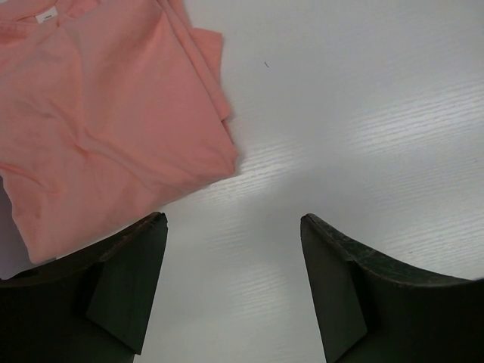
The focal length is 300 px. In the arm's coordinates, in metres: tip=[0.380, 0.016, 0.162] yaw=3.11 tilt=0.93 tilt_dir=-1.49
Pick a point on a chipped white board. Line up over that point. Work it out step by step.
Chipped white board: pixel (355, 94)
Going straight down, the gripper lands at: (260, 207)
Offset right in the picture ≈ 0.093 m
Offset up in the picture ≈ 0.107 m
Picture right, in the arm's axes = (cos(yaw), sin(yaw)) = (cos(3.11), sin(3.11)) = (-1.000, 0.032)
Picture up, in the arm's axes = (-sin(yaw), cos(yaw)) = (-0.032, -1.000)
Move = offset right × picture right + offset up × picture up = 0.093 × (-1.000, 0.032) + 0.107 × (-0.032, -1.000) = (-0.096, -0.104) m
Goal = tip + move = (0.380, 0.016) + (-0.096, -0.104) = (0.284, -0.088) m
Distance to move = √((-0.096)² + (-0.104)²) = 0.142 m
Lined up to begin with (within 0.02 m)? 0.142 ≥ 0.02, so no
